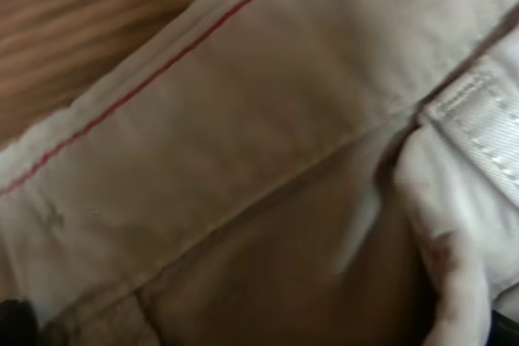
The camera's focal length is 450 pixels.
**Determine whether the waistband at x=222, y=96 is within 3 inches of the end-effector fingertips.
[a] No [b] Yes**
[b] Yes

